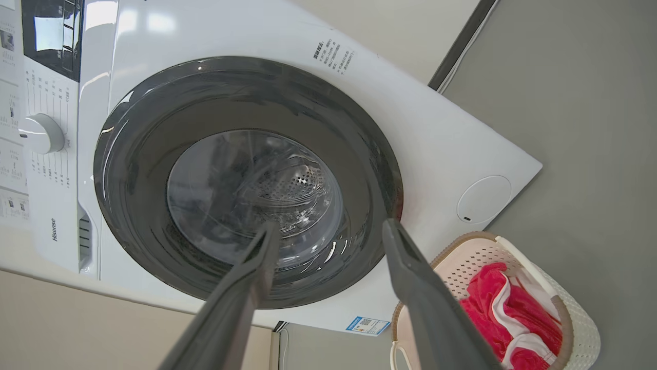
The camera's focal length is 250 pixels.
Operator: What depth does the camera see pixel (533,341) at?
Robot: 357 millimetres, roughly.
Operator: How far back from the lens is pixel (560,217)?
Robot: Roughly 483 millimetres.
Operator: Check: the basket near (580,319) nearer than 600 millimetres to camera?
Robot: Yes
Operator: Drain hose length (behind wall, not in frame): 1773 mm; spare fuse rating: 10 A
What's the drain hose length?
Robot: The drain hose is 1773 mm long.
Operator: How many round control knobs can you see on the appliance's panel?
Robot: There is one round knob on the panel.
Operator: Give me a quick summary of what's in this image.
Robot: A gripper's two dark fingers are in front of a white front-load washing machine with its round door shut, and a light basket of red and white fabric sits beside it on a grey floor.
